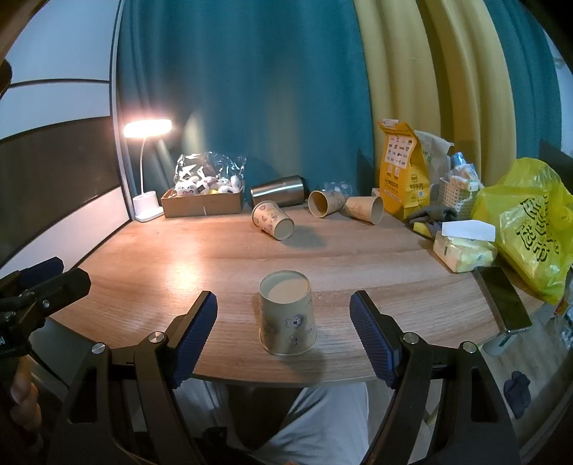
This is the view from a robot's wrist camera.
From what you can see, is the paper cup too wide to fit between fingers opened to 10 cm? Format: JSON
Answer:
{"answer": false}
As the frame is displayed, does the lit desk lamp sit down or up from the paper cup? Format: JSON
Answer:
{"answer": "up"}
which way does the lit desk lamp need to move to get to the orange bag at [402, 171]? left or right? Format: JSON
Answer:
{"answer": "right"}
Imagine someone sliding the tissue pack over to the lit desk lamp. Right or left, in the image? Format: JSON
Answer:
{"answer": "left"}
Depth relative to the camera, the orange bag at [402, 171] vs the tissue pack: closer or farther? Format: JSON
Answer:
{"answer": "farther"}
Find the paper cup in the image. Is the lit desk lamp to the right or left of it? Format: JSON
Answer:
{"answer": "left"}
